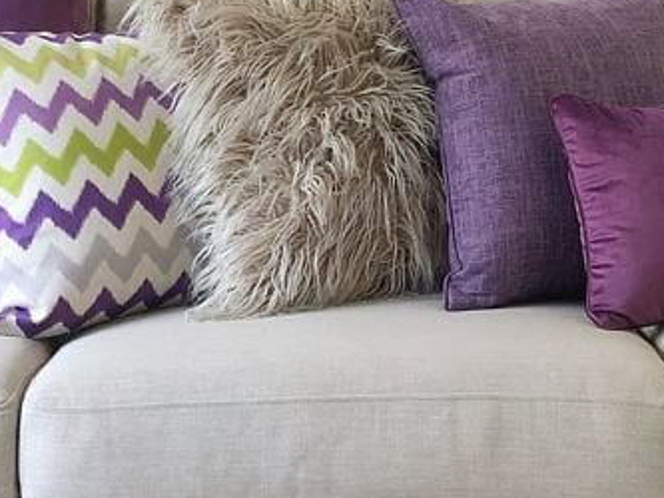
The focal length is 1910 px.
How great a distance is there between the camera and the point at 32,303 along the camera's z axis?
7.42 feet

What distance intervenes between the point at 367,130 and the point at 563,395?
507mm

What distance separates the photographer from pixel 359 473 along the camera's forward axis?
2038 millimetres

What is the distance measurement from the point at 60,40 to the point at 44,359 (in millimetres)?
441

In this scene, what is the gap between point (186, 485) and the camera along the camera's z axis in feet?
6.67

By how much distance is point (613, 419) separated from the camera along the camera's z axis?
2.05 metres

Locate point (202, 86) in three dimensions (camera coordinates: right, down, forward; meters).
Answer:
(-0.16, -0.20, 2.39)

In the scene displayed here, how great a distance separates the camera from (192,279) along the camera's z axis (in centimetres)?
239

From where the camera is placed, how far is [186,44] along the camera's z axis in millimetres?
2424

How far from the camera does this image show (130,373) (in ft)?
6.81

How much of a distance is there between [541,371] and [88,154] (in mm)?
631

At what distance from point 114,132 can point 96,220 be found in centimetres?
12

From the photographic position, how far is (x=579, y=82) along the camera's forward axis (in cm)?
243

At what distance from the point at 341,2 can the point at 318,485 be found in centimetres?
73

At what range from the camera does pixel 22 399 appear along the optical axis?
2083mm

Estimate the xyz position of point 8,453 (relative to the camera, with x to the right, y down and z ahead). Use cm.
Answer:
(-35, 22, 205)

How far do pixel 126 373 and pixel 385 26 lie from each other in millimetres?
663

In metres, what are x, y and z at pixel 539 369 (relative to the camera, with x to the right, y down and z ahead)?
(0.23, 0.13, 2.08)
